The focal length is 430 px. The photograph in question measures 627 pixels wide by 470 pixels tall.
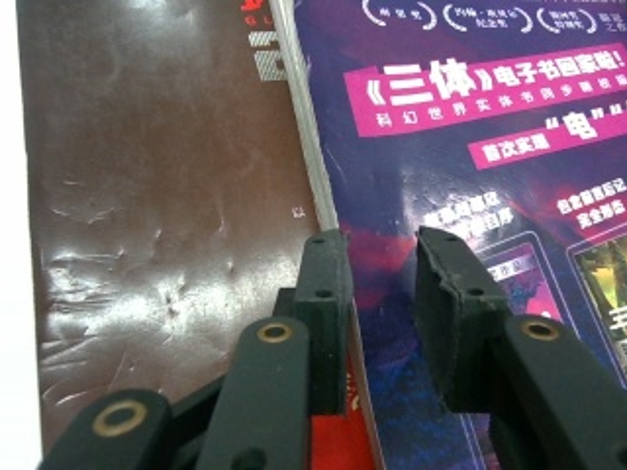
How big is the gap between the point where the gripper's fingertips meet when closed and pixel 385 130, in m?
0.037

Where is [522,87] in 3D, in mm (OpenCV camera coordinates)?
(72, -51, 141)

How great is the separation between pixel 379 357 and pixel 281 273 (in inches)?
1.57

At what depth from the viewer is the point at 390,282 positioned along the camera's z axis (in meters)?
0.096

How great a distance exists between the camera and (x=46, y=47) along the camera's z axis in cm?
13.3

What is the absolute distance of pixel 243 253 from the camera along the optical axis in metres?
0.119

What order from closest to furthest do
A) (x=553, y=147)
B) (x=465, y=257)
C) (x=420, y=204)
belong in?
(x=465, y=257) < (x=420, y=204) < (x=553, y=147)

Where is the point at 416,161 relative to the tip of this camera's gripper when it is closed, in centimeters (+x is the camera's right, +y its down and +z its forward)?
(0.9, -2.7, 0.0)

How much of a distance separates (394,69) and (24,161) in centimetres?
10.8

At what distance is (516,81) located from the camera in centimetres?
14.2

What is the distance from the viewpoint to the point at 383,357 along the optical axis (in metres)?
0.090

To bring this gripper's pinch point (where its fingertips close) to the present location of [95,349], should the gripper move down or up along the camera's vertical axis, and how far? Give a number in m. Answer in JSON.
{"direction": "down", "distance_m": 0.019}

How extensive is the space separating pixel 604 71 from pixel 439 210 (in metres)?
0.110

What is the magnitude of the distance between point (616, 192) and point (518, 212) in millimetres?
40

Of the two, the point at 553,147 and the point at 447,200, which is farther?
the point at 553,147

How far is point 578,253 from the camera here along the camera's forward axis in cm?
10.9

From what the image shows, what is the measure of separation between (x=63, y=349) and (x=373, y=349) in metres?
0.072

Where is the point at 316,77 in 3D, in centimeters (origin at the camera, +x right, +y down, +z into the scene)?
(0.1, -4.5, 12.2)

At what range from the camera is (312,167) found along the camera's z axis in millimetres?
110

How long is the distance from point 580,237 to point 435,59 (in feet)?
0.239

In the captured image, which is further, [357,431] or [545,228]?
[545,228]

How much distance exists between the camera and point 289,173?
132mm

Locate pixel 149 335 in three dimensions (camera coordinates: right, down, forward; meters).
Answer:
(-0.040, 0.025, 0.107)

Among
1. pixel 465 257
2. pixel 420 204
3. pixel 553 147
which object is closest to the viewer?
pixel 465 257

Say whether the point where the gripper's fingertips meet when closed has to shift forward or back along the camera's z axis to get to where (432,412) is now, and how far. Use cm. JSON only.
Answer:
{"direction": "back", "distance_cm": 2.5}

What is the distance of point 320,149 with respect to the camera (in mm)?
106

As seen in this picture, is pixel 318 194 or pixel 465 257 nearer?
pixel 465 257
